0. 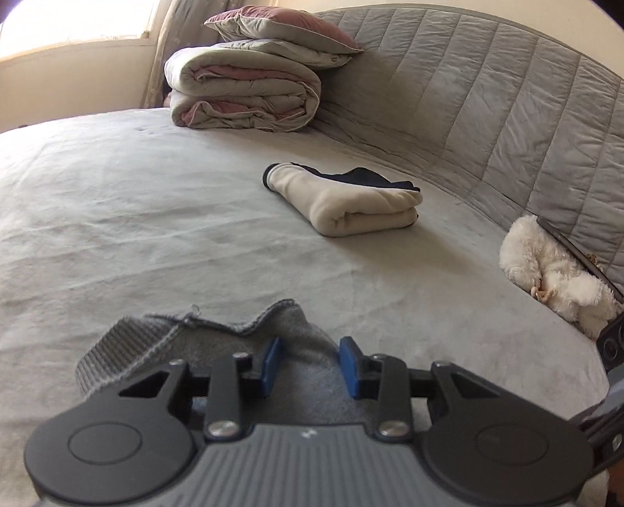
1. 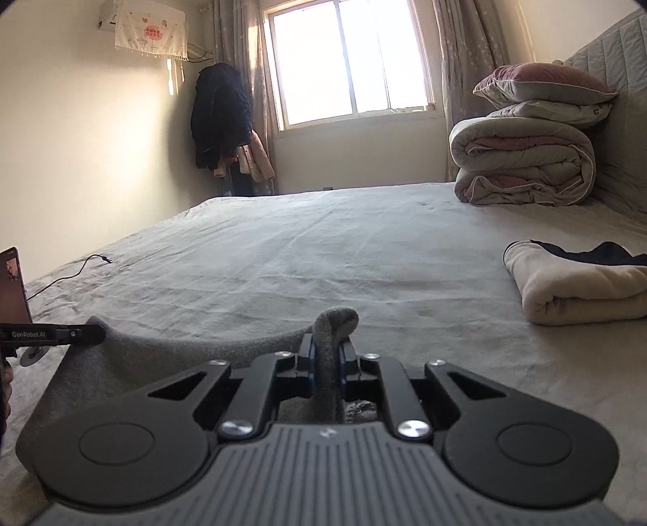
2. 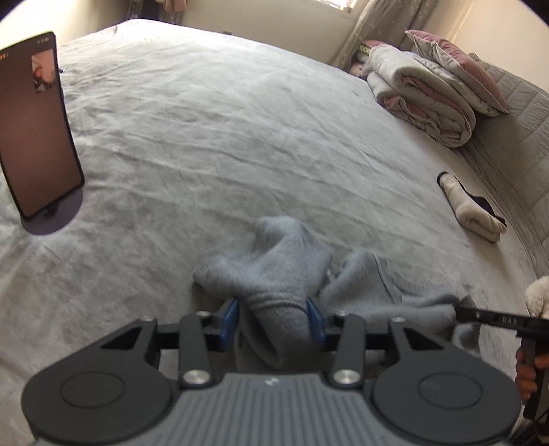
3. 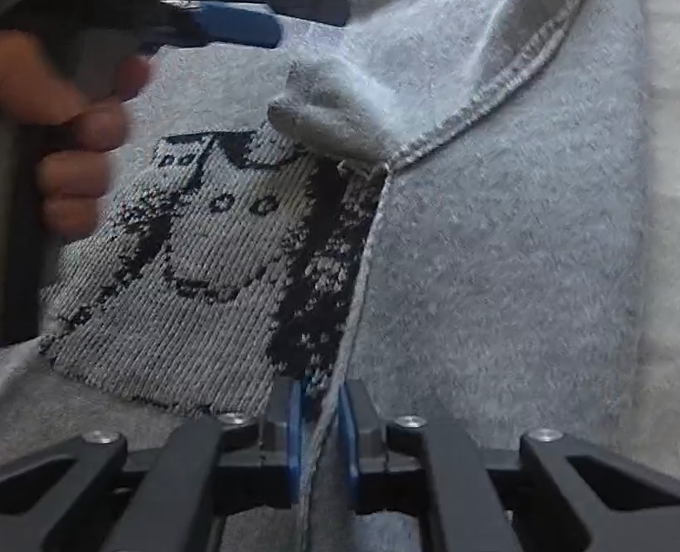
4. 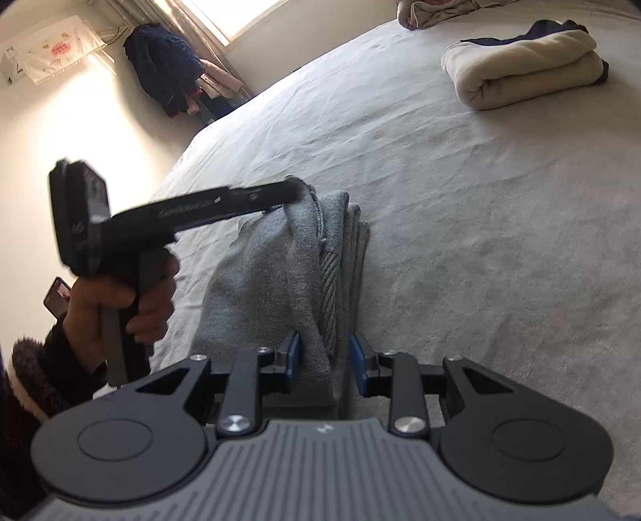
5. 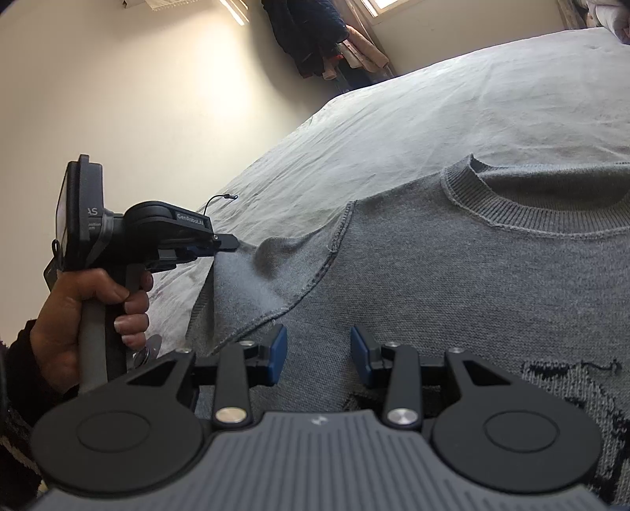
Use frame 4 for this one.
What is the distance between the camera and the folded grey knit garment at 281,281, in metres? 0.164 m
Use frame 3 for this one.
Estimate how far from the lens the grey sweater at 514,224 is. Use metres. 0.190 m
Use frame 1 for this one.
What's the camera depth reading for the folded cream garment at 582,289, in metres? 0.225 m
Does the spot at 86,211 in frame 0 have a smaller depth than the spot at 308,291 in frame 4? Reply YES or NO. NO
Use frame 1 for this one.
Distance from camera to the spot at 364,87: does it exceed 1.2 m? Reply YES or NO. YES
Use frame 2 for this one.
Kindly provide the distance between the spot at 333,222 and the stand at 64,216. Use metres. 0.316 m
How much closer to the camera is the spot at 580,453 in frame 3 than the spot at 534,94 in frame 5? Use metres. 0.184 m
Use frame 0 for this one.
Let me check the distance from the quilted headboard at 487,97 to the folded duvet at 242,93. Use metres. 0.723 m
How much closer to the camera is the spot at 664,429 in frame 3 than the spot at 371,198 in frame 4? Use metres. 0.136 m
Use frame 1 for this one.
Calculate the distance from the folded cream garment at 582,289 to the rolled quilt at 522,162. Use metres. 0.682 m
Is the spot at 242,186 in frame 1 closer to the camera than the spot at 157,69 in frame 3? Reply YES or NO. NO
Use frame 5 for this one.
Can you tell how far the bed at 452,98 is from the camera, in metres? 0.424 m
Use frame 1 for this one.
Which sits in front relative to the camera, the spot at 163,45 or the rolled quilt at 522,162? the rolled quilt at 522,162
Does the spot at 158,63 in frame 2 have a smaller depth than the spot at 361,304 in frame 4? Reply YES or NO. NO
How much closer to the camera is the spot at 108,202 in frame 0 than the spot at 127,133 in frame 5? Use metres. 0.983 m
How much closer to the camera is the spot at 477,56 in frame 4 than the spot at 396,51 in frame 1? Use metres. 1.787 m
